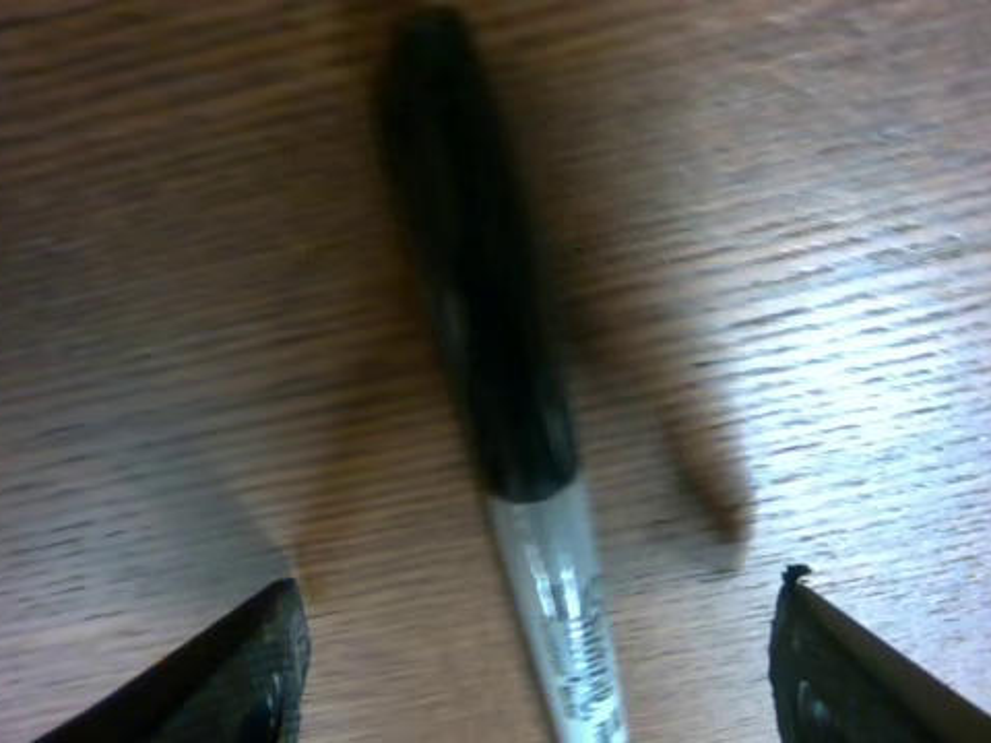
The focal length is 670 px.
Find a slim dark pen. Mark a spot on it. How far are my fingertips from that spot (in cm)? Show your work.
Where the fingertips would meet: at (539, 614), depth ~ 9.5 cm
Slim dark pen: at (444, 141), depth ~ 7.0 cm
Ahead = object depth - fingertip depth = 7.0 - 9.5 = -2.5 cm
Right of the fingertips ~ -1.0 cm
Down from the fingertips ~ -5.9 cm
Total distance = sqrt(ahead**2 + right**2 + down**2) = sqrt((-2.5)**2 + (-1.0)**2 + (-5.9)**2) = 6.5 cm
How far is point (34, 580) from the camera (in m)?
0.095
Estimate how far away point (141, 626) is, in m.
0.101
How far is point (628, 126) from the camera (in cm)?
7.3
